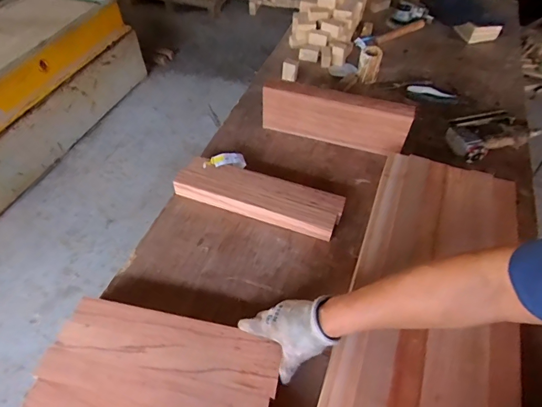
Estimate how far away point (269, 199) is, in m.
0.83
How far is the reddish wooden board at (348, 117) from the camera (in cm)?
93.9
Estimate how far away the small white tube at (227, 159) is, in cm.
88.7
